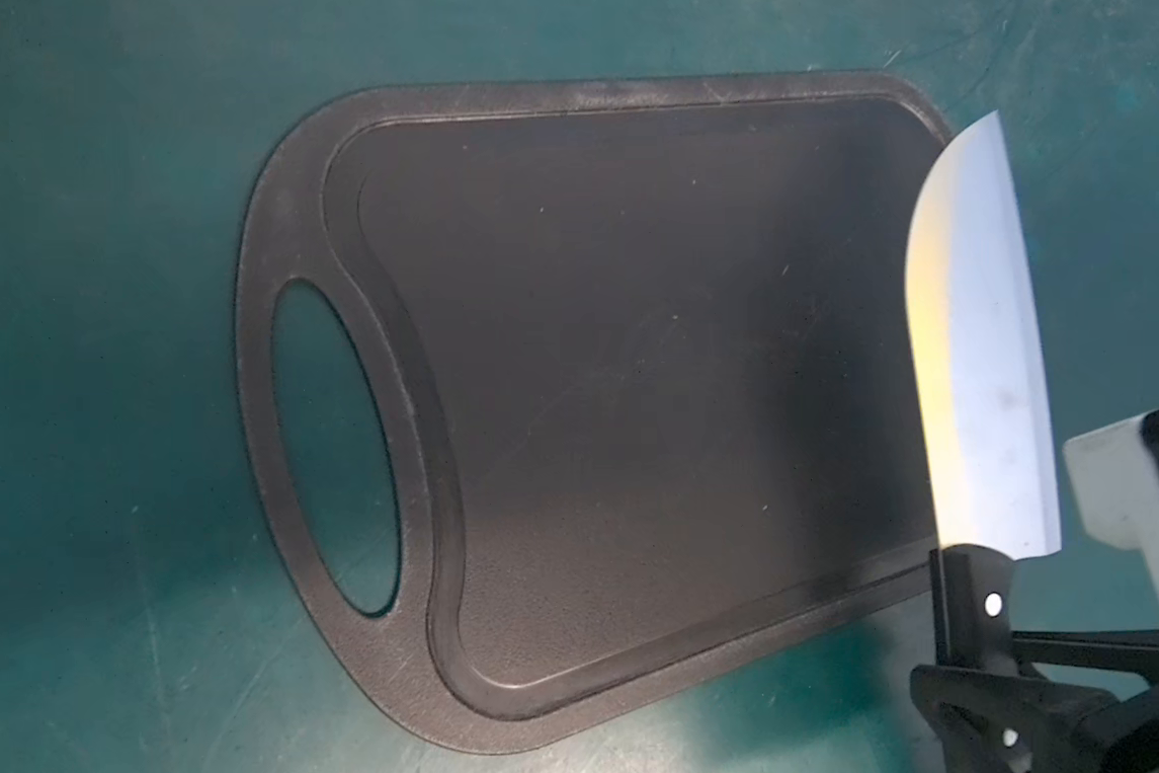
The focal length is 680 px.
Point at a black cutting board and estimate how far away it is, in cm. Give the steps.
Pixel: (603, 267)
Opposite edges: (586, 83), (608, 716)
Apparent size = √((608 − 586)² + (716 − 83)²) = 633 px
Physical size ≈ 20.6 cm
Depth = focal length × physical size ÷ apparent size = 680 × 20.6 ÷ 633 = 22.1 cm
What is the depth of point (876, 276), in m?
0.28
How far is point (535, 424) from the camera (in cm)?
22.7
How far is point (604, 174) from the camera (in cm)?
23.9
